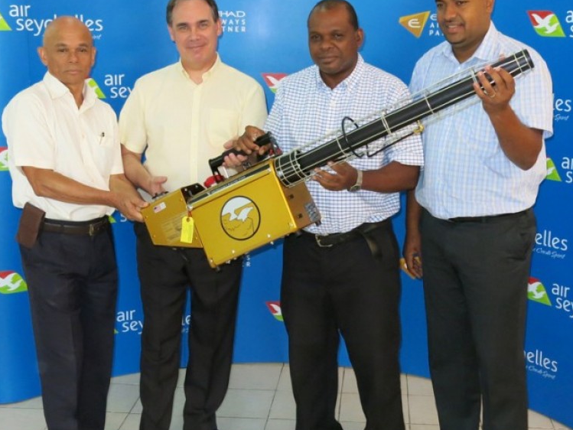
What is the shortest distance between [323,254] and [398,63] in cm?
140

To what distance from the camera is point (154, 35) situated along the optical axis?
3.94 meters

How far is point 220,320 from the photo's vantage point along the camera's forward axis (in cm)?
328

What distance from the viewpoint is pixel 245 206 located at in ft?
8.79

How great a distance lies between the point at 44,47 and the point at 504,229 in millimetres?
1754

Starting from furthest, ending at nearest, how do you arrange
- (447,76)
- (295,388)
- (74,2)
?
(74,2) > (295,388) > (447,76)

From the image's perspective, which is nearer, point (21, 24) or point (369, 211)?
point (369, 211)

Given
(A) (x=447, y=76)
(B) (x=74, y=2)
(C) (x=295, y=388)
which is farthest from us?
(B) (x=74, y=2)

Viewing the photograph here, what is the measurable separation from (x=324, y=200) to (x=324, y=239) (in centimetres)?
14

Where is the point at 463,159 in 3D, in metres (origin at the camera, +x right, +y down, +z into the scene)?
(0.62, -0.19, 2.74)

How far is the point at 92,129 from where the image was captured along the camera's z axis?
2.97m

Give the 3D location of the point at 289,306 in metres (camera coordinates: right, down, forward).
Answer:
(0.01, 0.36, 3.07)

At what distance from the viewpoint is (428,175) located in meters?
2.86

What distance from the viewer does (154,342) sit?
321 cm

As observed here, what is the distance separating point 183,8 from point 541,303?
2.09m

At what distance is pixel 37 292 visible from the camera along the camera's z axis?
2.92 meters

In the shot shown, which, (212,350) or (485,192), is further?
(212,350)

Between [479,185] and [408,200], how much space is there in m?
0.44

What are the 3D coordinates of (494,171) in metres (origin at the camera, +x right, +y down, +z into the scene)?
(0.72, -0.15, 2.71)

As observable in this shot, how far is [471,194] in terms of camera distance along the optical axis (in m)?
2.74

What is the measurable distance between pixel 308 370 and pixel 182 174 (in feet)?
3.03

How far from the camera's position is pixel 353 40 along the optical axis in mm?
2766

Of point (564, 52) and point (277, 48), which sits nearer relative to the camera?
point (564, 52)
